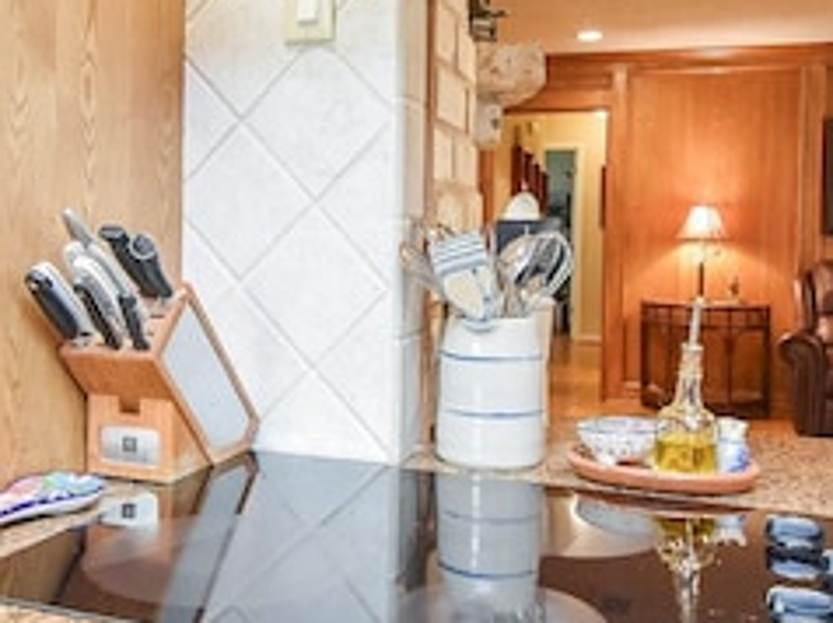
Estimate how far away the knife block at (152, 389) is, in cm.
113.5
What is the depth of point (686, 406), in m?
1.15
